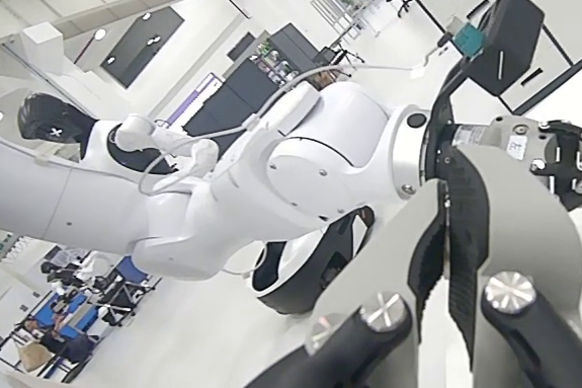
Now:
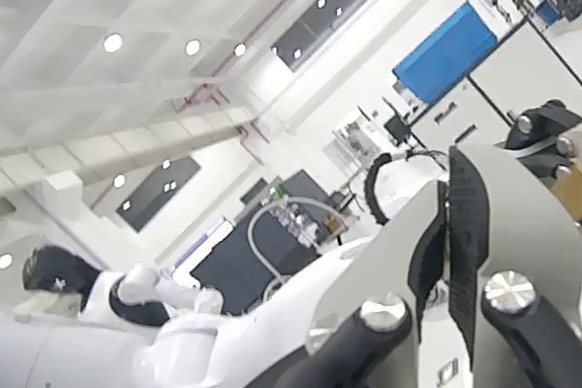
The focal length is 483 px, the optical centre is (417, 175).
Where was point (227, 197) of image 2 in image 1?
[214, 52]
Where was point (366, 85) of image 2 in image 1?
out of view
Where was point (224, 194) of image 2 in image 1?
[210, 49]
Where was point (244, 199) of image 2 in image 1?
[231, 54]
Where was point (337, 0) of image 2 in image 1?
out of view
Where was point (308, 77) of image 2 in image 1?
out of view
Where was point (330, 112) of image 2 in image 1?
out of view
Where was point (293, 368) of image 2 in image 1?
on the gripper
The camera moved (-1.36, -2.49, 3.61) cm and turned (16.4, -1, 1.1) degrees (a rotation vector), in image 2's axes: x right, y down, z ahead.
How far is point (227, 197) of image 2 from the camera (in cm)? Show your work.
Match in image 1: (214, 52)
Lens distortion: small
With the camera's turn undone = (214, 52) rotated by (-16.4, 1, -1.1) degrees = (229, 197)
Parallax in x = 229 - 227 = 2 px, too small to triangulate
Depth ≈ 694.5 cm
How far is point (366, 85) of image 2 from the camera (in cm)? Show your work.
Match in image 1: out of view, so can't triangulate
Depth ≈ 669.1 cm
